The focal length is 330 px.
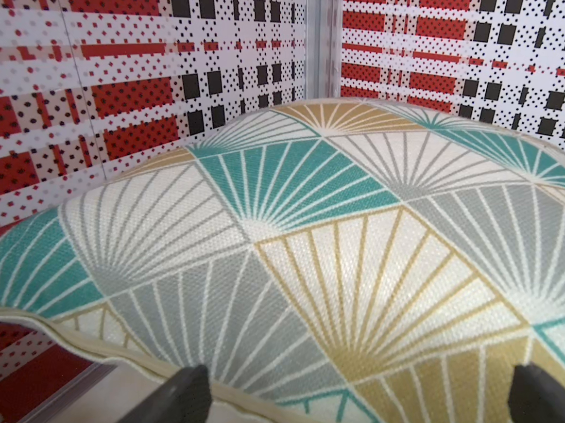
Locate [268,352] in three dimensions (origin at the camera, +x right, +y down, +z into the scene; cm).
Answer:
(-0.4, 5.7, 15.0)

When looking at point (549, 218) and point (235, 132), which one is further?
point (235, 132)

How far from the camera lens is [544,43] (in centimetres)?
34.3

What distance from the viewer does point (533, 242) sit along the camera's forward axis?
12.5cm

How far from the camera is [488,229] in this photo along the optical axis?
13.4 cm

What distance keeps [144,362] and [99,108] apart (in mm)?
200

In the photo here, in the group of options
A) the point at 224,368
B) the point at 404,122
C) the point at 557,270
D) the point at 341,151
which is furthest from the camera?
the point at 404,122

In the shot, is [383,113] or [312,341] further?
[383,113]

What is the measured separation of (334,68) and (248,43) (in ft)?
0.56

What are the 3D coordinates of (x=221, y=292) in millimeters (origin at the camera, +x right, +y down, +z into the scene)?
(-25, 35, 163)

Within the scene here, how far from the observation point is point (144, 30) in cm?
30.4

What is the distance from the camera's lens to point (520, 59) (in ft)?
1.20

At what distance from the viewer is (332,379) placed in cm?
13.6

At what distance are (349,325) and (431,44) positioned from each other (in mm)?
434

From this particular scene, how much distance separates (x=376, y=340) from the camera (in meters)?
0.13

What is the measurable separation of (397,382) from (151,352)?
11.6 centimetres

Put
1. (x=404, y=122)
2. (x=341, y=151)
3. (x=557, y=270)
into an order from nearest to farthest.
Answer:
(x=557, y=270), (x=341, y=151), (x=404, y=122)

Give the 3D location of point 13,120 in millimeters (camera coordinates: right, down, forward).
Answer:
(-166, -56, 252)

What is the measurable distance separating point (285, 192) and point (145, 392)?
0.18 metres

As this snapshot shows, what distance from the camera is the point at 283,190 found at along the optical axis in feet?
0.58

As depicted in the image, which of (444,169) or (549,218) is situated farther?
(444,169)

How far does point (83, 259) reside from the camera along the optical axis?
191 mm

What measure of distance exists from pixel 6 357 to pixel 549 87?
23.50 inches
